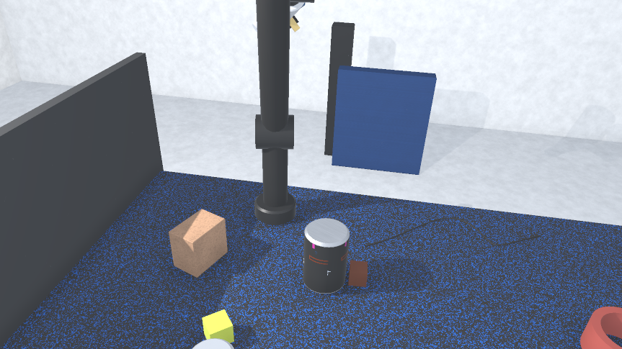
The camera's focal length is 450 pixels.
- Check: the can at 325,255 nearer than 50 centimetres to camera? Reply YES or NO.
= NO.
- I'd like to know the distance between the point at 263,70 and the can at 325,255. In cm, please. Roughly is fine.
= 32
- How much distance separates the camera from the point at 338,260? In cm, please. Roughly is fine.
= 73
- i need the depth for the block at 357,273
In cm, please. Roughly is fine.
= 77
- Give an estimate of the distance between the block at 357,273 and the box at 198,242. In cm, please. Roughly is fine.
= 27
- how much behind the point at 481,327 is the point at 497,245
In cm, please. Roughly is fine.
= 17
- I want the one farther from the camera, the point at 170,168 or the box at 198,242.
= point at 170,168
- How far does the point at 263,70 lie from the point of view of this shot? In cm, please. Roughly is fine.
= 74
